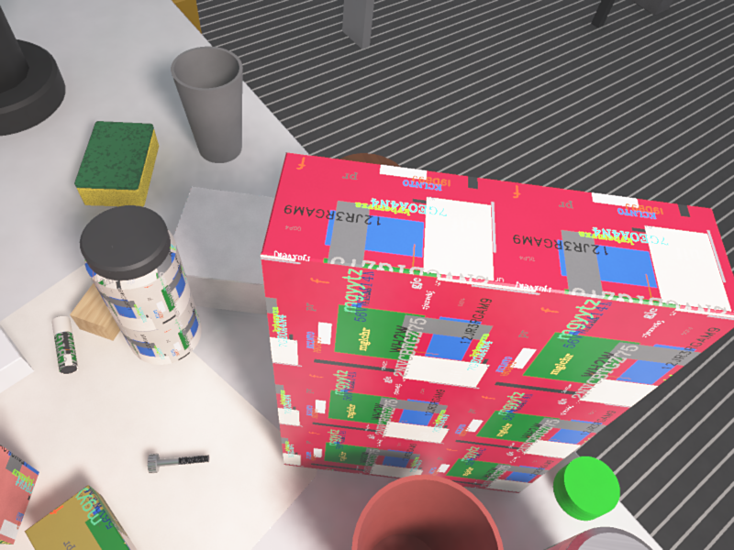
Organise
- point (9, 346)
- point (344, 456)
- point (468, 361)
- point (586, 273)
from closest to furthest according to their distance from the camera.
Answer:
point (586, 273) < point (468, 361) < point (344, 456) < point (9, 346)

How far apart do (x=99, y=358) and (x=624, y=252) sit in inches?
16.86

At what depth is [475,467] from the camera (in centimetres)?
40.9

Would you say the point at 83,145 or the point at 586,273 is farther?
the point at 83,145

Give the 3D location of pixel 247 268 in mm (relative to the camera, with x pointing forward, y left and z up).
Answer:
(492, 103, 6)

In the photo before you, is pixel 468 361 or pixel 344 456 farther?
pixel 344 456

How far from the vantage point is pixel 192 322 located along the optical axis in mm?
470

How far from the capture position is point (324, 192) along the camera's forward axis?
0.772ft

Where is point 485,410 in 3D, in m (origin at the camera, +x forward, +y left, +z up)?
(0.320, -0.067, -0.076)

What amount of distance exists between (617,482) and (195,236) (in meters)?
0.403

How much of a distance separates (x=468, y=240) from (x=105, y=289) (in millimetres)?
273

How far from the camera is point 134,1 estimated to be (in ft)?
2.553

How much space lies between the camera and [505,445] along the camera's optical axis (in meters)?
0.366

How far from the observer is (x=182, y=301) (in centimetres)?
43.6

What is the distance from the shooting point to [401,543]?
0.424 meters

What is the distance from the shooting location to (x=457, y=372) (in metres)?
0.284

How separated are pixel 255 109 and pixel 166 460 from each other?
0.418 m

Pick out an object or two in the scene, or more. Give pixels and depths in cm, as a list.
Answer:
- sponge (117,164): 56.9 cm
- box (473,317): 23.9 cm
- cylinder (586,489): 43.8 cm
- bolt (172,461): 43.6 cm
